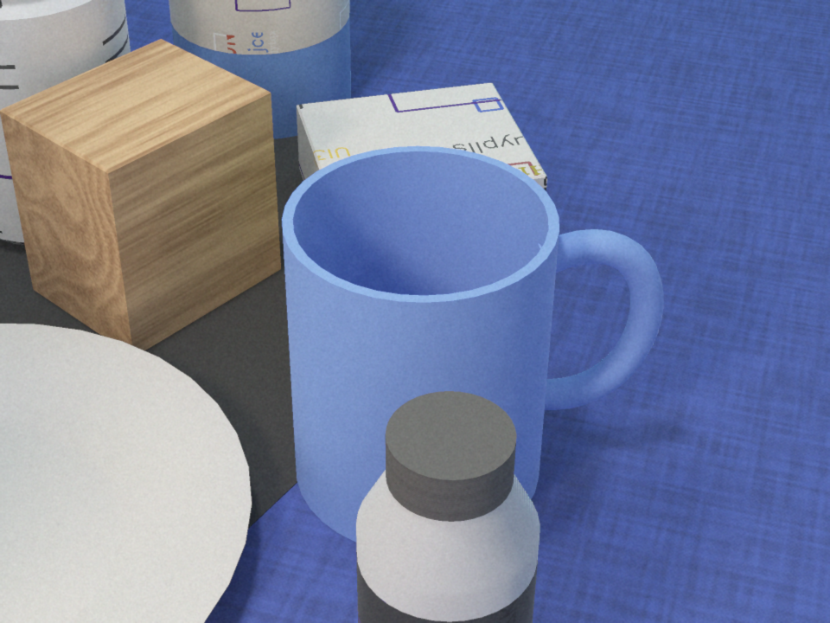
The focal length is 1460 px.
[request] Let me know the depth of the block at x=145, y=191.
[reply] 47.3cm
[request] How far is the bottle at x=448, y=519 to the mug at x=433, y=340?
[reply] 6.6cm
[request] Let me know the depth of the spot at pixel x=393, y=118.
[reply] 57.3cm
